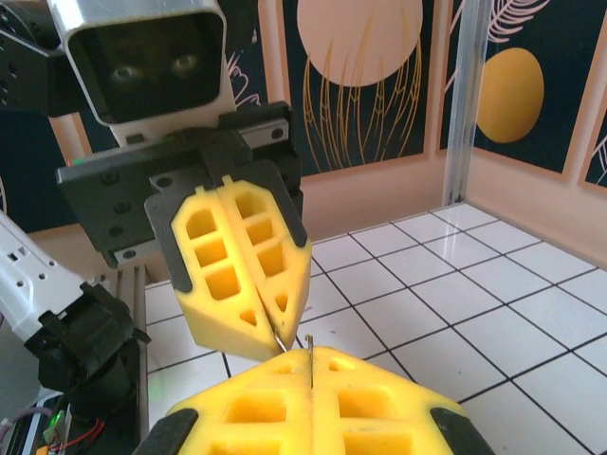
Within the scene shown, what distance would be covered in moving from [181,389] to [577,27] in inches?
31.42

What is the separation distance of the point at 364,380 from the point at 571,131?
2.476 ft

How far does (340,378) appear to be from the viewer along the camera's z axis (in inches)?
2.91

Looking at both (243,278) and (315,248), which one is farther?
(315,248)

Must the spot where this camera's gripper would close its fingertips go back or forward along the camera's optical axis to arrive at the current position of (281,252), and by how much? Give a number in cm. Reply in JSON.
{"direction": "forward", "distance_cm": 4.6}

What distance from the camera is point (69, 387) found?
1.181ft

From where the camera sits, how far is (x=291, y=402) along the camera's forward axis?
67mm

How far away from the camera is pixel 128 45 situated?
4.05 inches

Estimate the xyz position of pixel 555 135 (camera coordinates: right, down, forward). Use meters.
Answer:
(0.455, -0.174, 0.670)

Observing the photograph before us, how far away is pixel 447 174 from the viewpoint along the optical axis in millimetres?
898

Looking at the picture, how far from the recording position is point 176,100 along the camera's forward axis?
131mm

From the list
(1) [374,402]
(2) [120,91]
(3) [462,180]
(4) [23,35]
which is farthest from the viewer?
(3) [462,180]

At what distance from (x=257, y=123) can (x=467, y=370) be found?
1.358 feet

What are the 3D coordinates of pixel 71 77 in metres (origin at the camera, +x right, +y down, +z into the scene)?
(-0.129, -0.086, 0.206)

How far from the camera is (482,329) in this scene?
0.505m

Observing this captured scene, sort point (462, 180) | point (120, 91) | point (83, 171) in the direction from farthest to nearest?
point (462, 180) → point (83, 171) → point (120, 91)

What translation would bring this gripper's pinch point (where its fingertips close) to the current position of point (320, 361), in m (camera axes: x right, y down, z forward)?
(0.002, -0.006, -0.012)

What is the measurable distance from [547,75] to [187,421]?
31.83 inches

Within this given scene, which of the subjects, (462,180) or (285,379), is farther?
(462,180)

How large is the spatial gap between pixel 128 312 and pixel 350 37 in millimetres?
598

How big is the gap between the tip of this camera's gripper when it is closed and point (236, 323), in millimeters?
38

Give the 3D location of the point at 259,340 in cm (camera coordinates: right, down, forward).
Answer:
(-1.4, 3.6, 12.2)

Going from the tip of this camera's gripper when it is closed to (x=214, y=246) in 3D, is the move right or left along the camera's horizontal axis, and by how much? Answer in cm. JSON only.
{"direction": "left", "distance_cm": 3.4}

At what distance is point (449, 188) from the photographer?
912mm

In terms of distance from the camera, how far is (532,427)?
0.380m

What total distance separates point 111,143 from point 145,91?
578 millimetres

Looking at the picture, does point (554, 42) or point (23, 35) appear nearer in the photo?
point (23, 35)
